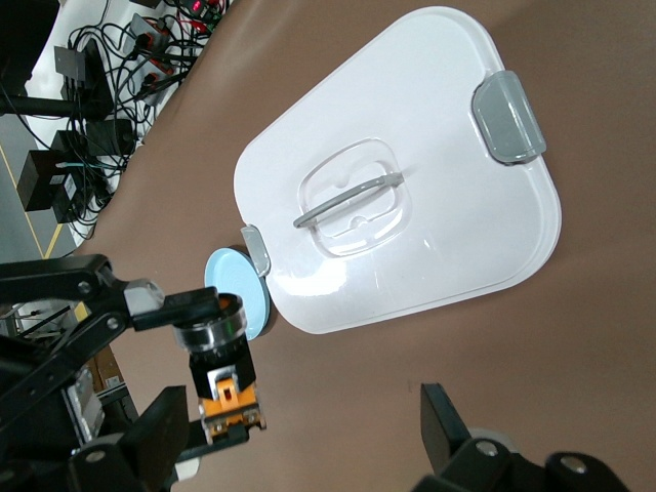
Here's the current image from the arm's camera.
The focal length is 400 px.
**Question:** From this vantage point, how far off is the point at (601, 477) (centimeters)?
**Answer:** Roughly 9.1 cm.

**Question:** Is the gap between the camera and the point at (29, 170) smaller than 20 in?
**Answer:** No.

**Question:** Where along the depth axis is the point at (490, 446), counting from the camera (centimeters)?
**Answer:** Roughly 10.3 cm.

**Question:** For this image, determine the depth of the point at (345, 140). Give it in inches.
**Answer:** Roughly 14.8 in.

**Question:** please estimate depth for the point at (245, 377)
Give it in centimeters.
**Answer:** Roughly 26.1 cm.

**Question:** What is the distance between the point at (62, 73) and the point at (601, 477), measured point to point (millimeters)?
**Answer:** Roughly 1249 mm.

